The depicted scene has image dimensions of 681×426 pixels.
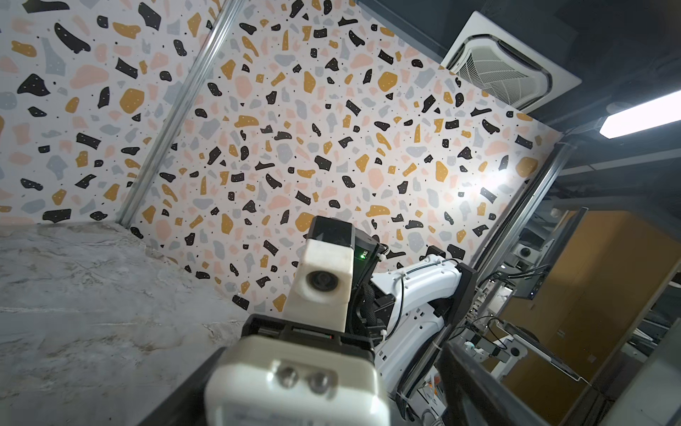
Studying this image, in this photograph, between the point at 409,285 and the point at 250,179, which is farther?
the point at 250,179

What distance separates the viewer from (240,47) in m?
0.734

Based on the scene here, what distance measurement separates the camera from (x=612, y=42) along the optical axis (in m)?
1.567

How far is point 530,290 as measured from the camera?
56.0cm

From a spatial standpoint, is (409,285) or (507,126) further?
(507,126)

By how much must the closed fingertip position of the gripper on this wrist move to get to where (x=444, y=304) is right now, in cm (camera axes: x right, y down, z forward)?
(20.2, 8.8, 35.1)

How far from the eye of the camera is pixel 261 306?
780 mm

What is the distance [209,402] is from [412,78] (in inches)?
35.35

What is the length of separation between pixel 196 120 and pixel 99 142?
245 millimetres

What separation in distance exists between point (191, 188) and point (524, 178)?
105.6cm

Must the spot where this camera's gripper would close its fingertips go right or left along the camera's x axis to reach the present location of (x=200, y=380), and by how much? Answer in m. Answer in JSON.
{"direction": "left", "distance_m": 0.041}

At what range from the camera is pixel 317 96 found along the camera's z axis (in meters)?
0.761

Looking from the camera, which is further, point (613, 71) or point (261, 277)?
point (613, 71)

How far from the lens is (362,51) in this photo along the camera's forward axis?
75.9 centimetres

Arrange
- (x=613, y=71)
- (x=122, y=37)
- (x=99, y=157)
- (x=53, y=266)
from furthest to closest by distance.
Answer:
(x=613, y=71) → (x=99, y=157) → (x=122, y=37) → (x=53, y=266)

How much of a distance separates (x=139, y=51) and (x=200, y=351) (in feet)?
2.155

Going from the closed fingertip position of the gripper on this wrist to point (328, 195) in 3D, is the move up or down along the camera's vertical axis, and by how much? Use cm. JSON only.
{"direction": "up", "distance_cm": 13.6}

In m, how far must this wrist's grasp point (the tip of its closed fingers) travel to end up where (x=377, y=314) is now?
0.218

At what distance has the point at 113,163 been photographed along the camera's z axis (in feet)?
2.115

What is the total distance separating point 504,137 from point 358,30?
558mm

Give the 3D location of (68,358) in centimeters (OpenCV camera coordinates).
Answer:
(-39.6, 18.5, 35.4)

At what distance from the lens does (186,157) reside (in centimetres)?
75.9

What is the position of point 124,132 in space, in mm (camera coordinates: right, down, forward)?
(-557, -225, 631)

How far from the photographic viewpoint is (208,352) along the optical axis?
19.90 inches

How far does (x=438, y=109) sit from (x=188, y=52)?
2.491ft

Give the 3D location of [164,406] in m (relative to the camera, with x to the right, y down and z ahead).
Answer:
(-0.047, 0.047, 0.066)

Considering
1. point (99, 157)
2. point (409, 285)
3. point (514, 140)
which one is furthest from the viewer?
point (514, 140)
